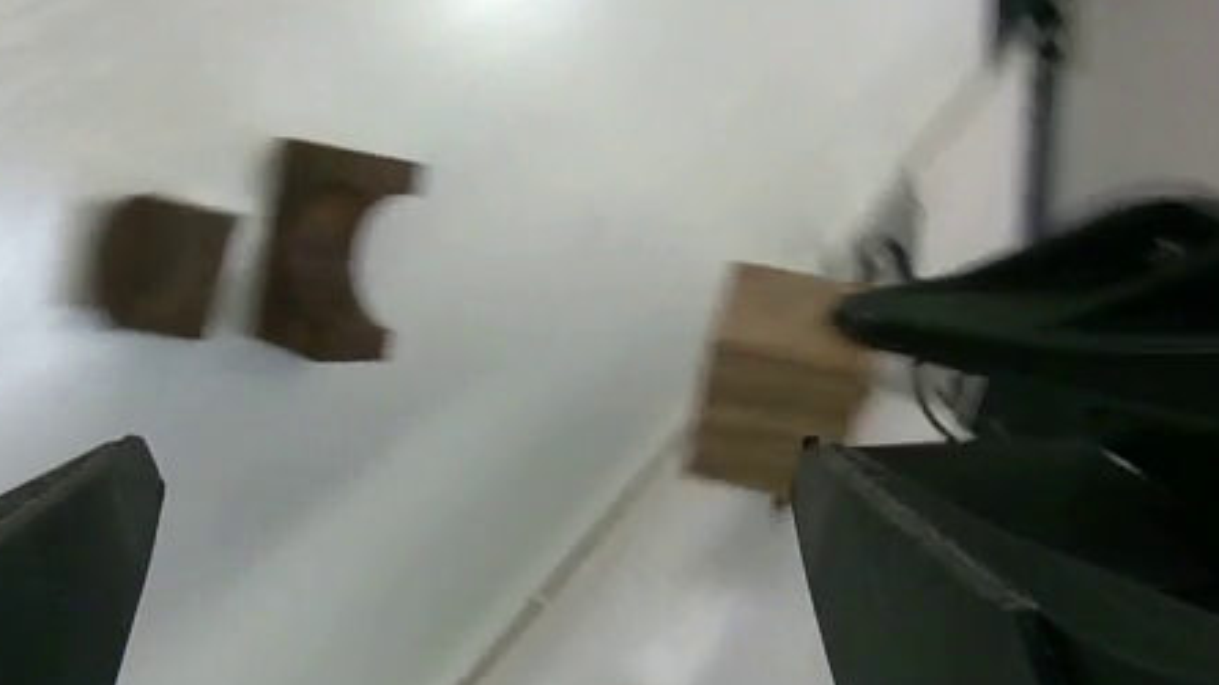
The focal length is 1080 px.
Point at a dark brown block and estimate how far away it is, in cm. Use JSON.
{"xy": [316, 319], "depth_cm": 30.6}
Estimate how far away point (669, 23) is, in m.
0.44
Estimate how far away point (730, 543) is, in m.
0.61
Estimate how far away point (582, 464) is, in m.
0.47
